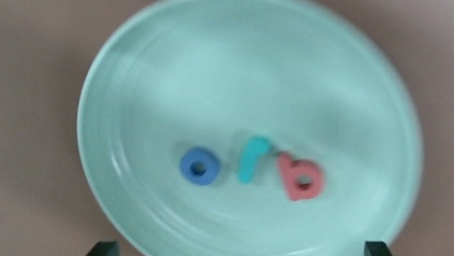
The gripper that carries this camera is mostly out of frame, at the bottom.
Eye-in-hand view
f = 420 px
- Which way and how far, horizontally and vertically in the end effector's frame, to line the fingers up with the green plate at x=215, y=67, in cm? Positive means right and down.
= (-2.2, -7.0)
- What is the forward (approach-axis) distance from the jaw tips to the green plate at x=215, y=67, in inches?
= 3.4
